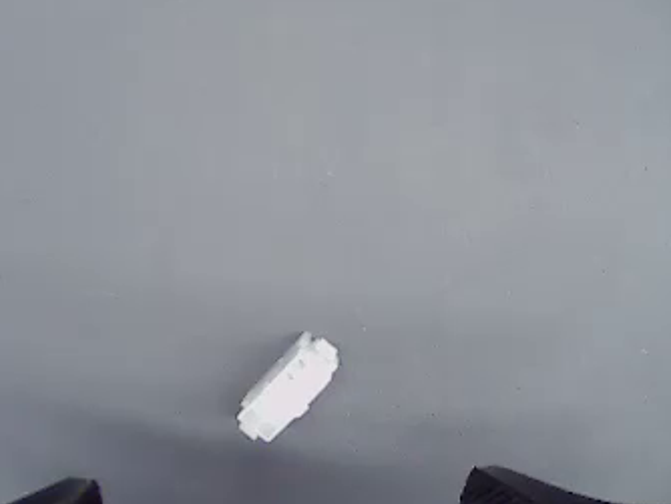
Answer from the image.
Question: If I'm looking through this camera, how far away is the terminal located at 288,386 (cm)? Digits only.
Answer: 12.8

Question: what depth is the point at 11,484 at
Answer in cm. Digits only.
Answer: 15.5

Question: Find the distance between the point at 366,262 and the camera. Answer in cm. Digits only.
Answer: 15.1

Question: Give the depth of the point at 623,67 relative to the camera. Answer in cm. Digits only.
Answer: 14.9

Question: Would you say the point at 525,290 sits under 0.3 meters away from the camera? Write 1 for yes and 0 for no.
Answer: 1

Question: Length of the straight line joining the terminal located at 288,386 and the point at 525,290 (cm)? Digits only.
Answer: 7.0

